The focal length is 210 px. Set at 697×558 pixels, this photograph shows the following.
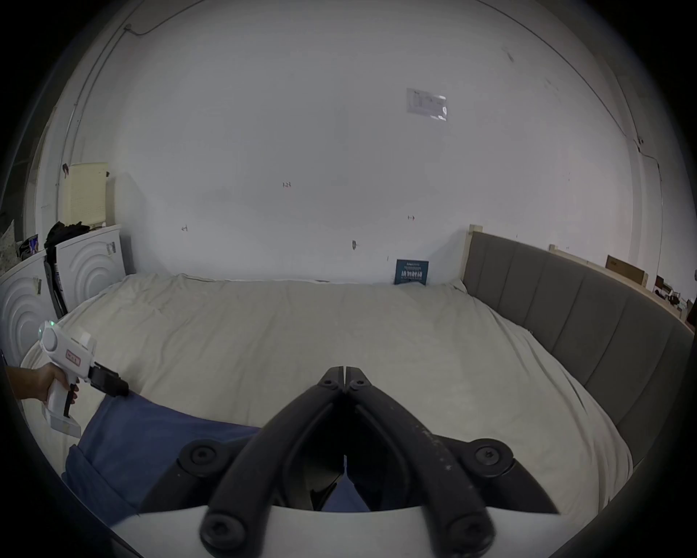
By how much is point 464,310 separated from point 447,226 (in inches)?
18.97

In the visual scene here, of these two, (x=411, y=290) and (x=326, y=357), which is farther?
(x=411, y=290)

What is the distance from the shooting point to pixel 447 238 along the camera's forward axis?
3.233 feet

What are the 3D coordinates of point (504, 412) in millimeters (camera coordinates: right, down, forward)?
(312, 267, 276)

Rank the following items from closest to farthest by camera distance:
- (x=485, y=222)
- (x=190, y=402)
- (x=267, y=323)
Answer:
(x=190, y=402) → (x=267, y=323) → (x=485, y=222)

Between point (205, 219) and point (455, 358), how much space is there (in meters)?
1.248

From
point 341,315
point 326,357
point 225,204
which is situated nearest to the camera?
point 326,357

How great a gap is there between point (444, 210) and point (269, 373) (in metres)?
1.020

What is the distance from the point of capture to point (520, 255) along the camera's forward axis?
0.561 meters

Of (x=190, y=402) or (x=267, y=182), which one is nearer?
(x=190, y=402)

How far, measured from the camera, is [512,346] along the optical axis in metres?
0.449

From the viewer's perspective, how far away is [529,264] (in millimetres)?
513

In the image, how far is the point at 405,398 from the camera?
34.9 cm

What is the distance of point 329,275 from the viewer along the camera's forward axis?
1.029 m

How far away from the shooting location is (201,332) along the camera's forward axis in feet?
1.586

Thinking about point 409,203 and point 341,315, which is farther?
point 409,203

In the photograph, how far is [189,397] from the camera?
0.922 ft

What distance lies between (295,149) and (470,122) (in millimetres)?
944

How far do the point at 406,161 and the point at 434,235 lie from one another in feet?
1.293

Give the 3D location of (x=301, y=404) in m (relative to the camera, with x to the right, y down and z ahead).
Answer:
(-0.019, 0.050, 0.072)

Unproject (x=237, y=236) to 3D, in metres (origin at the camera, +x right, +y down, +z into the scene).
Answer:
(-0.575, -0.221, 0.948)

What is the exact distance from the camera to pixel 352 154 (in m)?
0.849

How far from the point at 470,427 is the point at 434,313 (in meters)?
0.455
